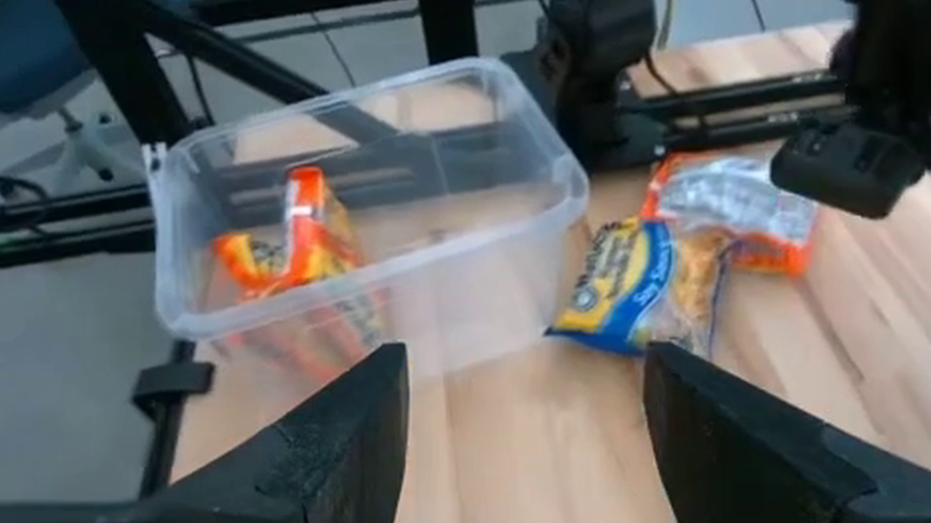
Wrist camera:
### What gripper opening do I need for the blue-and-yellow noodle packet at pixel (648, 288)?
Around 9 centimetres across.

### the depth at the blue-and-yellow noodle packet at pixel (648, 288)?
Maybe 45 centimetres.

